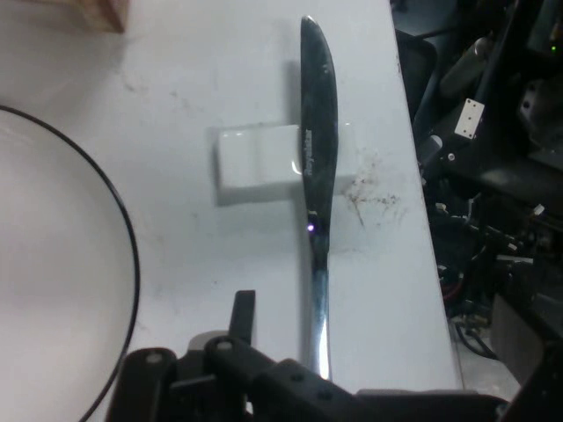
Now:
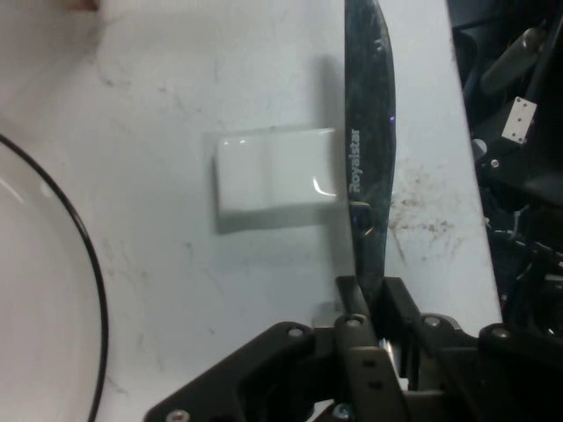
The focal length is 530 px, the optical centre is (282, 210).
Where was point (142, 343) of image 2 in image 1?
[160, 291]
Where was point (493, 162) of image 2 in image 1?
[450, 155]
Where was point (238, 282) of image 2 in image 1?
[235, 244]
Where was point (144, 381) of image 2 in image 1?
[163, 320]
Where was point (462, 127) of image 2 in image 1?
[406, 123]
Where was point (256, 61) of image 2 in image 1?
[247, 71]
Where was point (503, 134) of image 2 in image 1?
[456, 131]
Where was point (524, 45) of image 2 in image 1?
[475, 52]
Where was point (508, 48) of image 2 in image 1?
[462, 55]
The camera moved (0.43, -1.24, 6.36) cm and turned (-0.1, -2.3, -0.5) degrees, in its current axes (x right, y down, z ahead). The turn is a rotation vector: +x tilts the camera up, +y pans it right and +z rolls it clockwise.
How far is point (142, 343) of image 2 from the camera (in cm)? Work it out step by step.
In image 1: (160, 291)
Lens distortion: small
With the camera's turn undone = (160, 291) rotated by (0.1, 2.3, 0.5) degrees = (182, 288)
Disparity in y = 288 - 343 = -55 px
Pixels from centre = 288 - 210 = 78 px
Depth = (focal length · move down - pixels from centre · move ahead) / disparity = (530 · (-1.24) - 78 · 6.36) / (-55) = (-657.2 - 496.08) / (-55) = -1153.28 / (-55) = 21.0 cm
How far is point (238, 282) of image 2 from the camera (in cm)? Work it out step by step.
In image 1: (235, 244)
Lens distortion: small
With the camera's turn undone = (235, 244) rotated by (0.1, 2.3, 0.5) degrees = (256, 243)
Disparity in y = 243 - 282 = -39 px
Pixels from centre = 243 - 210 = 33 px
Depth = (focal length · move down - pixels from centre · move ahead) / disparity = (530 · (-1.24) - 33 · 6.36) / (-39) = (-657.2 - 209.88) / (-39) = -867.08 / (-39) = 22.2 cm
